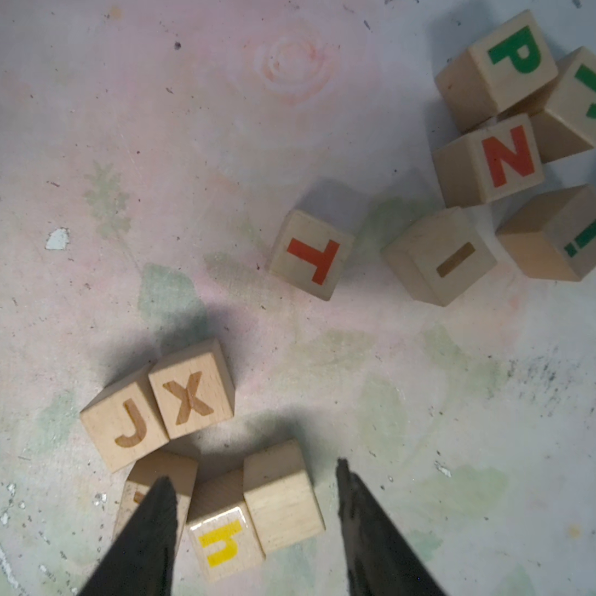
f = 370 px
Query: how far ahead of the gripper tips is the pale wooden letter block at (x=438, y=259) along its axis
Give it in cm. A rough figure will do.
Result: 9 cm
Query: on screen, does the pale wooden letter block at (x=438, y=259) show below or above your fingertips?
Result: above
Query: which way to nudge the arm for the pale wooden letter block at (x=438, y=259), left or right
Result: right
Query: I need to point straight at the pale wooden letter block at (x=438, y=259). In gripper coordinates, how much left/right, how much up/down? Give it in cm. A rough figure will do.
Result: 8 cm right, 2 cm up
